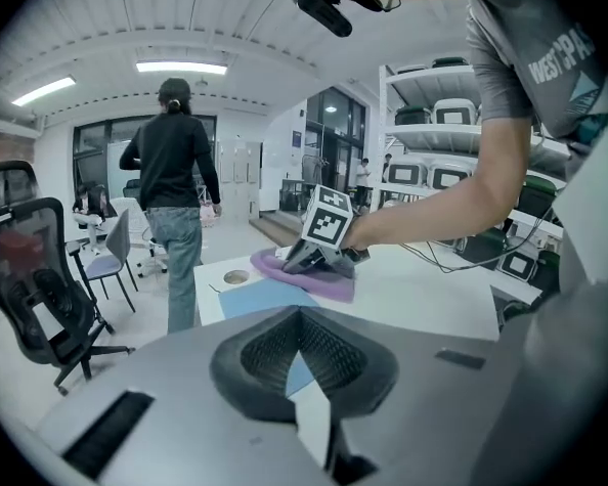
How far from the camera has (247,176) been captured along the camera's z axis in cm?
309.3

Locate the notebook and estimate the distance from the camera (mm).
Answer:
[257, 296], 275 mm

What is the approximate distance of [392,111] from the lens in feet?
15.744

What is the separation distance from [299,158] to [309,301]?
4676 millimetres

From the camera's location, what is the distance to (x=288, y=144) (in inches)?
148.74

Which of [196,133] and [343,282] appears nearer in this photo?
[343,282]

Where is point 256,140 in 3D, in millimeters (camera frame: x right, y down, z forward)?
(-1159, -2511, 3232)

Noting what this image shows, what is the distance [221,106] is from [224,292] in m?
4.187

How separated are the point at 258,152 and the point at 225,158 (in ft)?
2.425

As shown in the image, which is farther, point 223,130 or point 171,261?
point 223,130

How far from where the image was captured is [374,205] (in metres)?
1.116

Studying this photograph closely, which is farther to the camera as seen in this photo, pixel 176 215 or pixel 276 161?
pixel 276 161

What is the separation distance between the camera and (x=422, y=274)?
0.405m

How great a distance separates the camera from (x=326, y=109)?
445.9cm

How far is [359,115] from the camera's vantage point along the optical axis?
5415 mm

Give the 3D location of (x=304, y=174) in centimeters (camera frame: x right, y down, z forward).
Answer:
(2.5, -218.6, 463.2)

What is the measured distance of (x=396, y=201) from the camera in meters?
1.128

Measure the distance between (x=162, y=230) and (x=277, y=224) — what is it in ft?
8.134

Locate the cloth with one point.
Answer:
(322,280)
